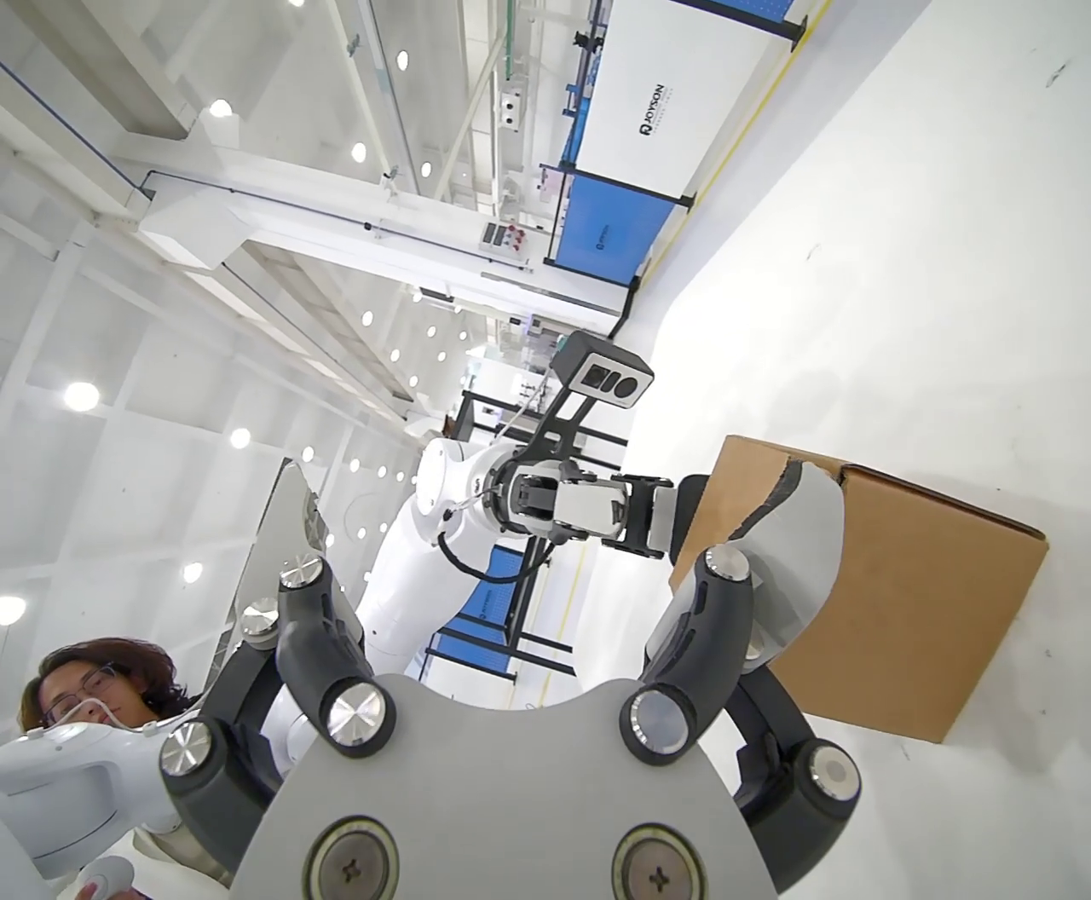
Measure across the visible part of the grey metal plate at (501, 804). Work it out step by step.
Real size ≈ 5.6 cm
Edge pixels: (281, 787), (725, 787)
Apparent size = 725 - 281 = 444 px
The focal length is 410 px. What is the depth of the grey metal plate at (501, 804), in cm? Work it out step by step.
Depth = focal length * real size / apparent size = 410 * 5.6 / 444 = 5.2 cm
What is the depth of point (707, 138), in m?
2.72
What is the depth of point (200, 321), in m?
3.31
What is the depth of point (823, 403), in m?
0.24
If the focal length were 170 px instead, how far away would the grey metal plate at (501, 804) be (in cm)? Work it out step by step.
Depth = focal length * real size / apparent size = 170 * 5.6 / 444 = 2.1 cm
